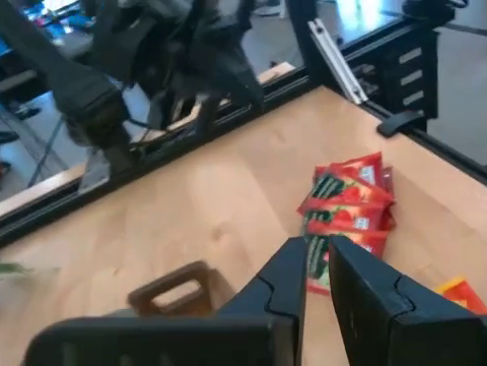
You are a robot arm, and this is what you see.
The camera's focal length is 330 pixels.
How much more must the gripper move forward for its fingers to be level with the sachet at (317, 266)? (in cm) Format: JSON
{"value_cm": 16.0}
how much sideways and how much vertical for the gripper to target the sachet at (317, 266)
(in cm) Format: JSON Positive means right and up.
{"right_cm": 2.0, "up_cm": -11.5}
